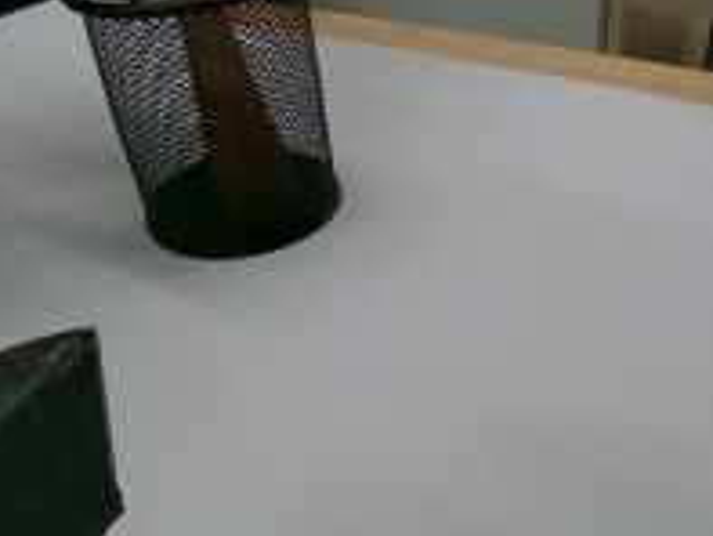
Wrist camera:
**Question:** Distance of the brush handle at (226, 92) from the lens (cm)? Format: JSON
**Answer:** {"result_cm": 28.3}

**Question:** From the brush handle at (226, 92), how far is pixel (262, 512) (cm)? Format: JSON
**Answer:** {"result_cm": 14.9}

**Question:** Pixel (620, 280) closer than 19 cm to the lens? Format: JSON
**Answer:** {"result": false}

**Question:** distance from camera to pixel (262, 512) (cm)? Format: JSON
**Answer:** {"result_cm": 20.7}

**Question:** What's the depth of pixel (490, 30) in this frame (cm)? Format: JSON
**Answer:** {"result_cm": 160.6}

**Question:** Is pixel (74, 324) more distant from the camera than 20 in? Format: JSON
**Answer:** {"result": false}

